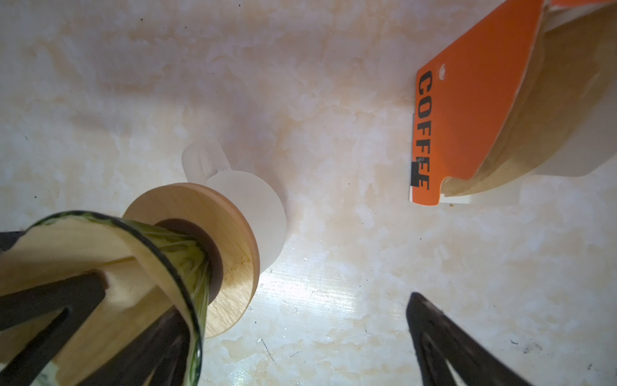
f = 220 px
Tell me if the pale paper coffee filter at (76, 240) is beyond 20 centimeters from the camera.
no
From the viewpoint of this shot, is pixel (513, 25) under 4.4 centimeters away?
no
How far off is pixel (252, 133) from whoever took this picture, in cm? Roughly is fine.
22 centimeters
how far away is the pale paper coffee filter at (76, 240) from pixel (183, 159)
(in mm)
156 millimeters
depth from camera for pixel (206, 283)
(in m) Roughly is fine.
0.12 meters
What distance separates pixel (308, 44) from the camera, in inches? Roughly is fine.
8 inches
